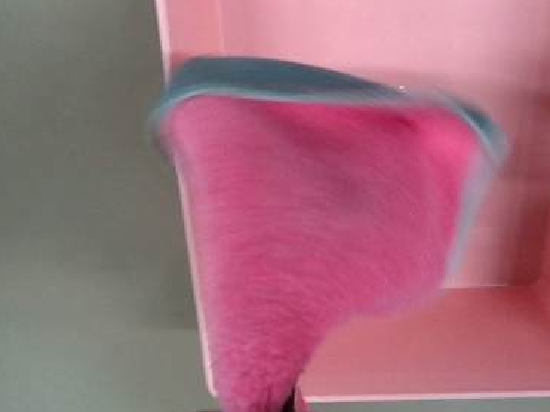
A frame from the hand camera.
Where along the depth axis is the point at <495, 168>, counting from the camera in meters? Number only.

0.380

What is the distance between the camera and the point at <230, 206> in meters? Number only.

0.178

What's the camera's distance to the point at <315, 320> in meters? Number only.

0.166

